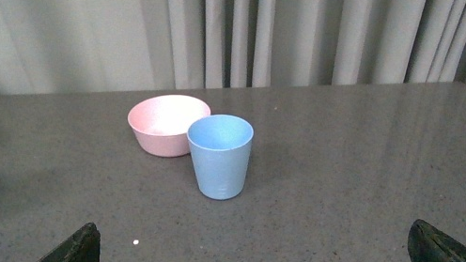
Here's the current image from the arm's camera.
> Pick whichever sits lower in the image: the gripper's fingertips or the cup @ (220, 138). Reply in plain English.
The gripper's fingertips are lower in the image.
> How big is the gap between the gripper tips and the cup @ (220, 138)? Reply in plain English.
Roughly 37.0 cm.
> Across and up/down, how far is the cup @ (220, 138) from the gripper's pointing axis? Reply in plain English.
You'd move 1.1 cm to the left and 15.5 cm down.
